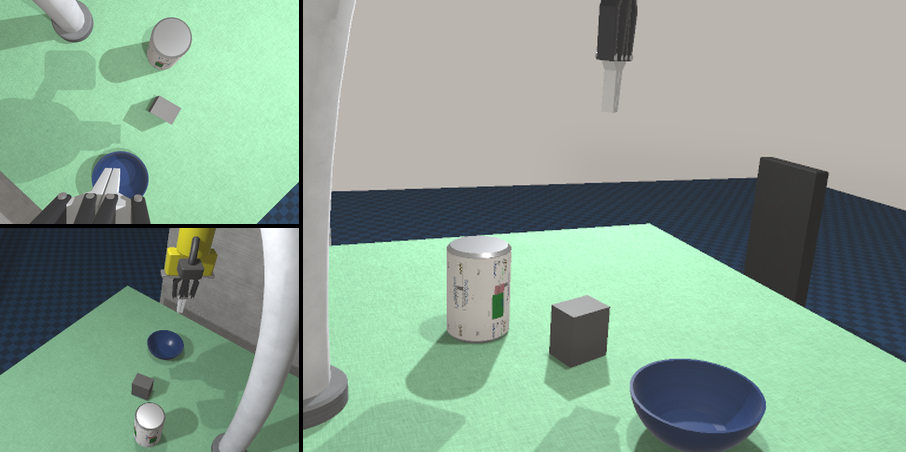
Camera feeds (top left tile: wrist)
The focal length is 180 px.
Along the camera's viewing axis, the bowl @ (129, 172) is 16.8 inches out.
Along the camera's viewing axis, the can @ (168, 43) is 12.4 inches out.
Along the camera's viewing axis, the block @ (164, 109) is 14.5 inches out.
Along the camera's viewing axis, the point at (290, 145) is 18.1 inches out.
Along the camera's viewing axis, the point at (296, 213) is 54.2 inches out.
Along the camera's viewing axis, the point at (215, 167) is 17.6 inches out.
